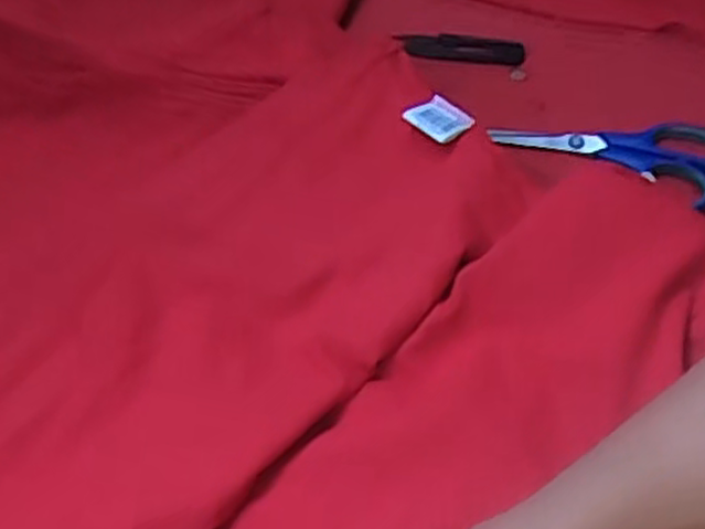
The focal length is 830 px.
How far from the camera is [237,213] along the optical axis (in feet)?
1.651

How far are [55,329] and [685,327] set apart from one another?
34.2cm

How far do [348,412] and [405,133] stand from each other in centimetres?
18.1

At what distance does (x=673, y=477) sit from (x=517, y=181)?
21.3 cm

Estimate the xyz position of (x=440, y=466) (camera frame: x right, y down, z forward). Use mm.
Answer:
(45, 103, 411)

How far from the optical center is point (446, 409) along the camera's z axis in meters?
0.423

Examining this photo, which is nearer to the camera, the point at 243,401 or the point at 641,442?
the point at 641,442

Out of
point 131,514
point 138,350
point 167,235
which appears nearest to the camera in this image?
point 131,514

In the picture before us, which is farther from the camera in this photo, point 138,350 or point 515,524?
point 138,350

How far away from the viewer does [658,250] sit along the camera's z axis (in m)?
0.441

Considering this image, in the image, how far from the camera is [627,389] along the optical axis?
41.4 centimetres

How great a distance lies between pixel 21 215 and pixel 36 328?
0.306ft

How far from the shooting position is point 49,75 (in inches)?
22.64

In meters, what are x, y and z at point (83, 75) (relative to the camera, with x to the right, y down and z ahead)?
(-0.165, -0.116, 0.568)

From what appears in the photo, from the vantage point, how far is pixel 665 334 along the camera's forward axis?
42.6 centimetres

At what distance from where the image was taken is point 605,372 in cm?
42.0

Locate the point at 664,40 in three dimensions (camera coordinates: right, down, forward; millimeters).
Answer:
(233, -168, 608)

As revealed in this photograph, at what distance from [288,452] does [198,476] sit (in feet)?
0.146

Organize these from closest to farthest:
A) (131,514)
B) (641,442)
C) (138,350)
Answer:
(641,442) → (131,514) → (138,350)

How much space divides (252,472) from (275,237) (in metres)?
0.139

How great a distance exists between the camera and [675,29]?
610 mm

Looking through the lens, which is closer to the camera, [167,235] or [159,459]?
[159,459]

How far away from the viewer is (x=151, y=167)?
54.1cm
